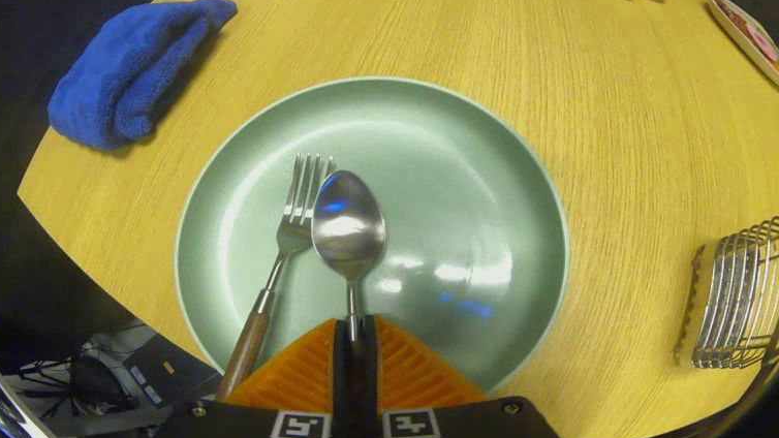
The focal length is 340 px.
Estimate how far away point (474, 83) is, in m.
0.228
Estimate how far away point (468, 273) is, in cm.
16.8
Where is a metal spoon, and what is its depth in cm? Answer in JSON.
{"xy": [346, 212], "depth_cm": 18.1}
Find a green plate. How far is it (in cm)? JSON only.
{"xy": [466, 279], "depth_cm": 16.6}
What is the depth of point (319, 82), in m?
0.255
